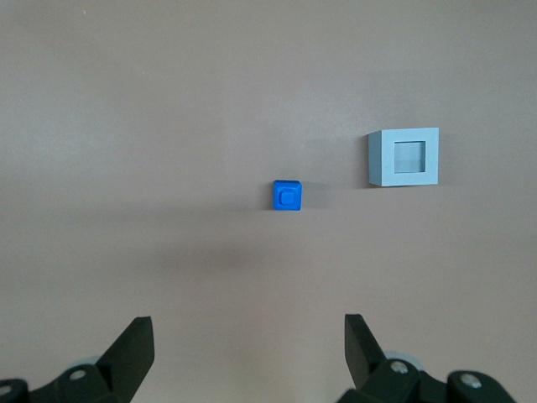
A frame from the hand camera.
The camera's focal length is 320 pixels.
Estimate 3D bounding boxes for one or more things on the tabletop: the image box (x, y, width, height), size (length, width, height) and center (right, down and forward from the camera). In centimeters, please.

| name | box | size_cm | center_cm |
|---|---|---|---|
| light blue box | [368, 128, 71, 58] | [9.7, 8.9, 8.1] | [22.4, -7.5, 55.2] |

